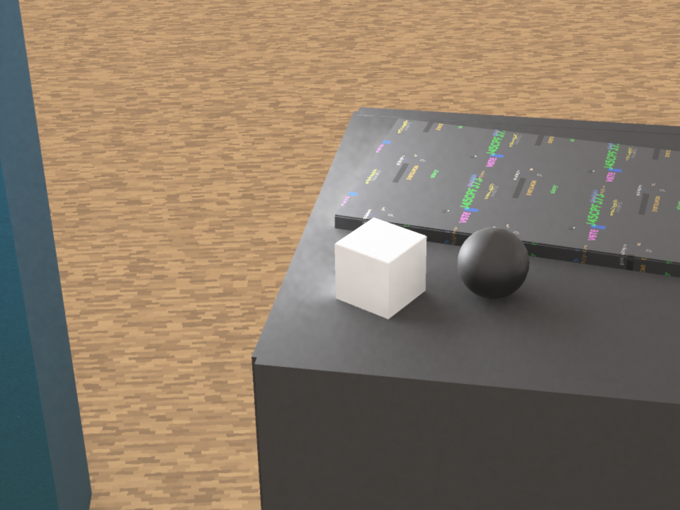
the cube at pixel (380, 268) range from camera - 75.4 centimetres.
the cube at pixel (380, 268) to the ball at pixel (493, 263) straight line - 6.6 centimetres.
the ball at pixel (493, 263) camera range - 75.9 centimetres.
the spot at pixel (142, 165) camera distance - 391.0 centimetres.
